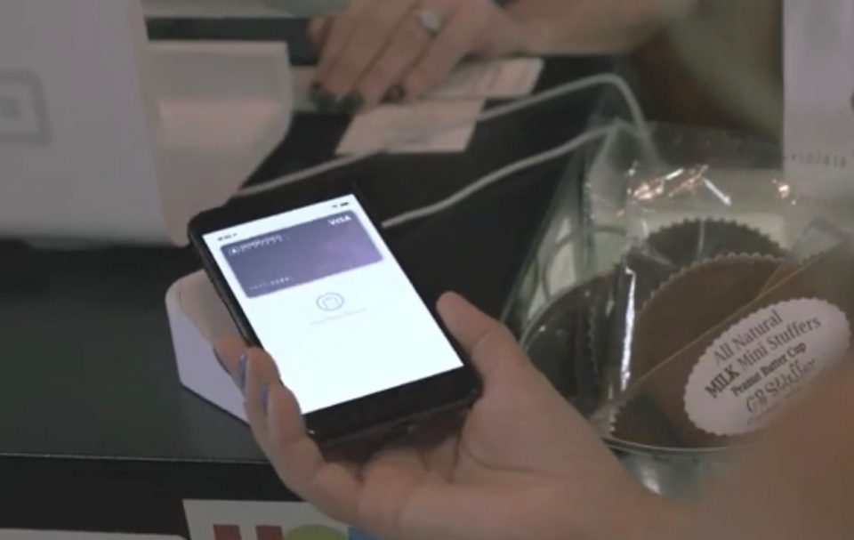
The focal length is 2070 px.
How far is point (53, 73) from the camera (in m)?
0.931
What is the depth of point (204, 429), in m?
0.878
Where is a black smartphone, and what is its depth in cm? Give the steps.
Location: (334, 312)
Endpoints: (229, 205), (430, 414)
Span in the image = √((430 - 229)² + (414 - 205)²) = 290 px
Physical span ≈ 12.0 cm
Depth = focal length × physical span / span in the image = 2070 × 12.0 / 290 = 85.7 cm
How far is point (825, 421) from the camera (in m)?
0.611
